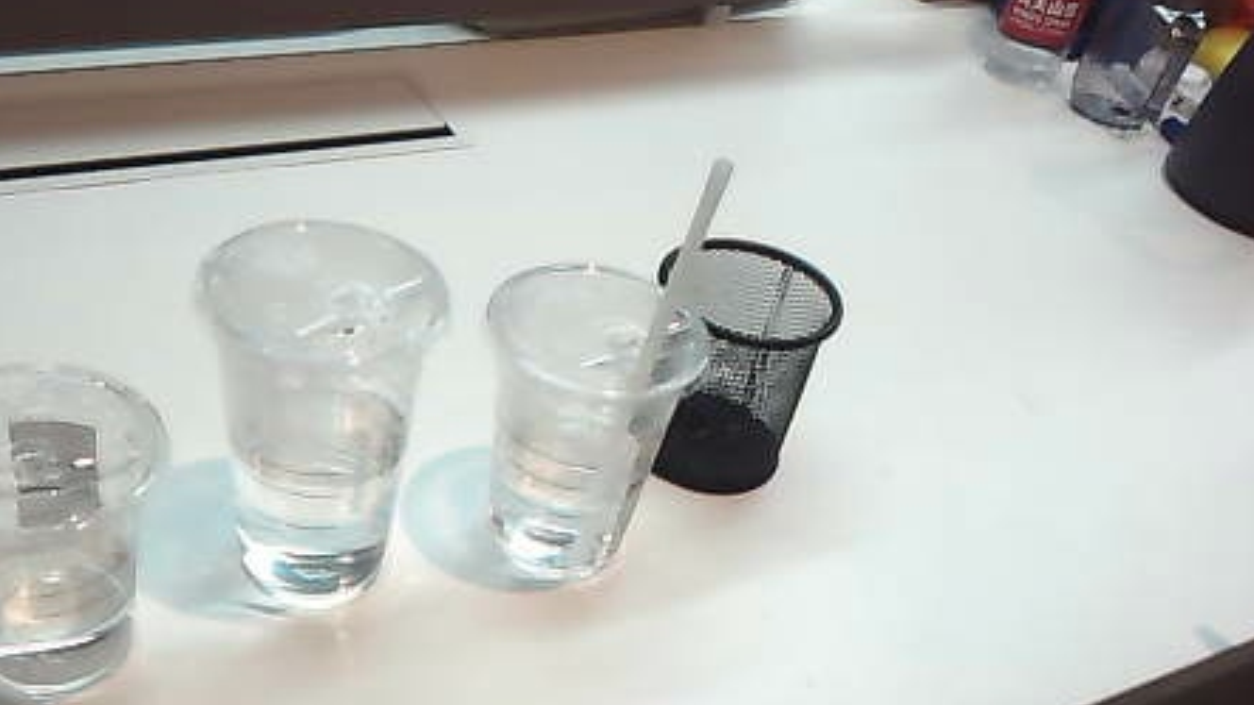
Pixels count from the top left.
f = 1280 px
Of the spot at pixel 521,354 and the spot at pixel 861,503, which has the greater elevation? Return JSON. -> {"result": "spot at pixel 521,354"}
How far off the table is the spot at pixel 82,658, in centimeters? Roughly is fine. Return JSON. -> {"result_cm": 2}
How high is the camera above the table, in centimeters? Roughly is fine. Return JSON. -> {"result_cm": 42}
